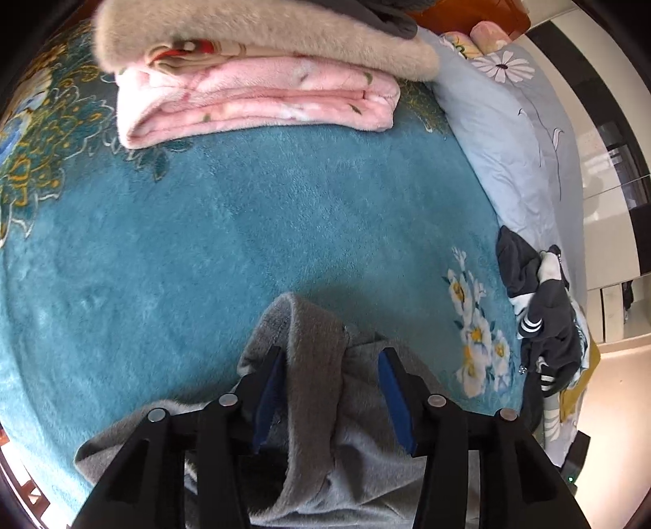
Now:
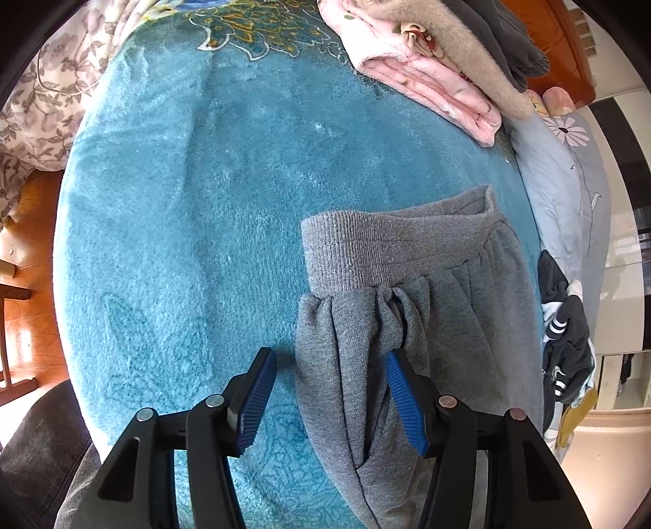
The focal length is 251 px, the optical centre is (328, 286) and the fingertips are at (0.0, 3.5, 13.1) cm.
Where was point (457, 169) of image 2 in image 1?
[315, 206]
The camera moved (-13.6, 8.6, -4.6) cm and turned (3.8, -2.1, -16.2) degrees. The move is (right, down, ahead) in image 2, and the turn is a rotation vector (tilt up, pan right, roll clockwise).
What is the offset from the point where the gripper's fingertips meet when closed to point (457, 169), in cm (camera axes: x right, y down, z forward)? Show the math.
In image 1: (315, 206)
Lens distortion: too large to triangulate
Estimated depth ≈ 23.8 cm
Right of the camera ≈ 14.8 cm
Down from the camera ≈ -13.4 cm
Offset = (right, down, depth) - fingertips = (14.8, -13.4, 23.8) - (0.0, 3.5, 13.1) = (14.8, -16.9, 10.7) cm
Between the fingers? no
